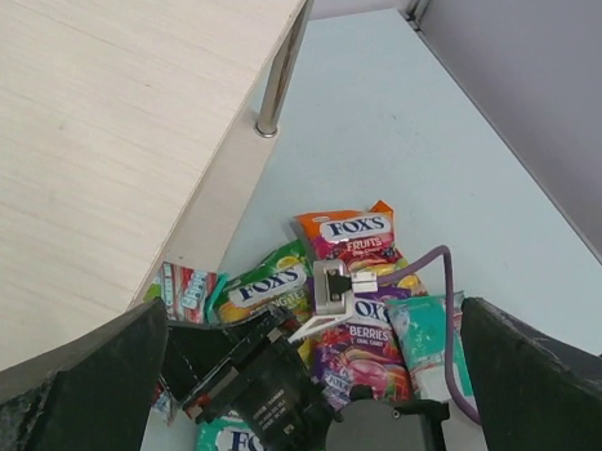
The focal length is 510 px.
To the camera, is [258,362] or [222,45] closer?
[222,45]

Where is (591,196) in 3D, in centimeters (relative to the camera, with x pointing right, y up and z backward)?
(48.7, 4.9, -82.5)

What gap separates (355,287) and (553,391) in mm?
277

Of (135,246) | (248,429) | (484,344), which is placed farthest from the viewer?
(248,429)

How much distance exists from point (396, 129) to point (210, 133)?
590 millimetres

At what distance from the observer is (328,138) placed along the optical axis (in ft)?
2.481

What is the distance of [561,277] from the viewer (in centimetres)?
73.5

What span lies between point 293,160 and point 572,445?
653mm

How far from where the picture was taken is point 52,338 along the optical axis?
19.1cm

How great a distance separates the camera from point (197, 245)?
541 millimetres

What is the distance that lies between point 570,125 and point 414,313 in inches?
18.58

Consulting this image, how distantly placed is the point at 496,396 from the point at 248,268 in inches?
20.03

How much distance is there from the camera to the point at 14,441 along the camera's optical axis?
0.074 meters

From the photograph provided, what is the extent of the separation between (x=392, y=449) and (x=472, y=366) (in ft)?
0.585

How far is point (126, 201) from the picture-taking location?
0.747 ft

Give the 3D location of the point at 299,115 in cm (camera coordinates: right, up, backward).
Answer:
(-0.2, 16.6, -76.8)

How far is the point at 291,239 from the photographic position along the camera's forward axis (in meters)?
0.649

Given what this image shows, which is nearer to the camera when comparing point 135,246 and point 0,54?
point 135,246

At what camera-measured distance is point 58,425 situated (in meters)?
0.087

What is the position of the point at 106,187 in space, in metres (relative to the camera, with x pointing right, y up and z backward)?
(-0.087, 0.017, -0.229)

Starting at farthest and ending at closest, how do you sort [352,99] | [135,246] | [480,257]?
[352,99] → [480,257] → [135,246]

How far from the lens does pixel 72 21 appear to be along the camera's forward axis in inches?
10.92

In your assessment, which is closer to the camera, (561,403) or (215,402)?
(561,403)
